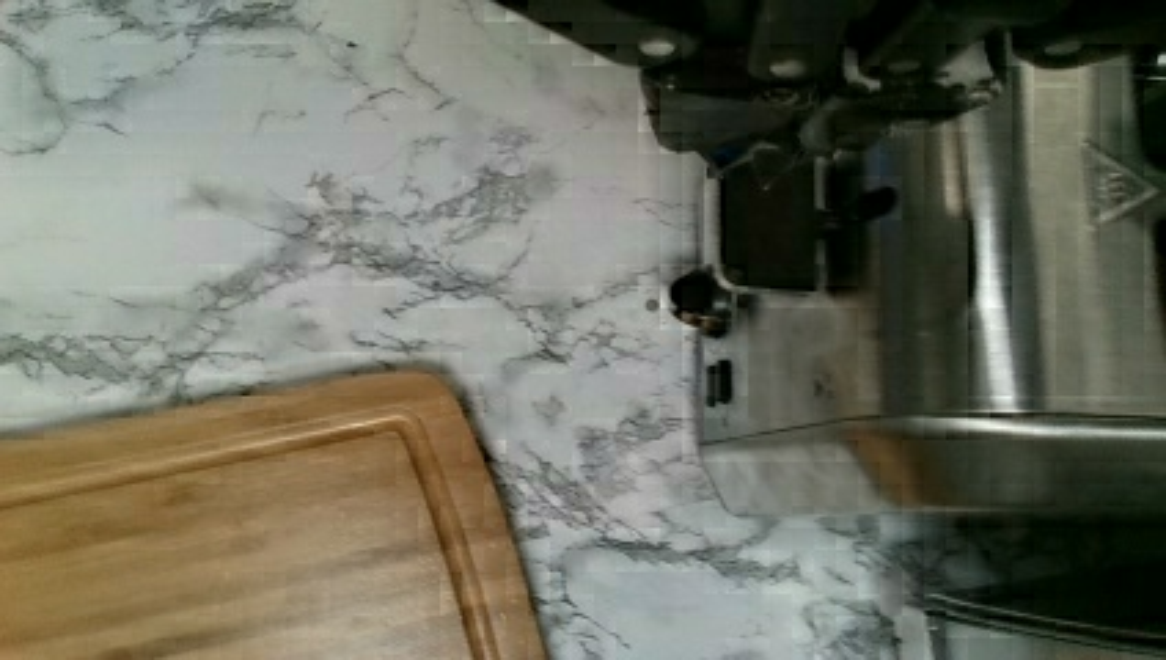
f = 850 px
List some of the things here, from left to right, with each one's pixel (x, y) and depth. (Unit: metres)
wooden cutting board: [353, 515]; 0.321 m
stainless steel toaster: [999, 345]; 0.195 m

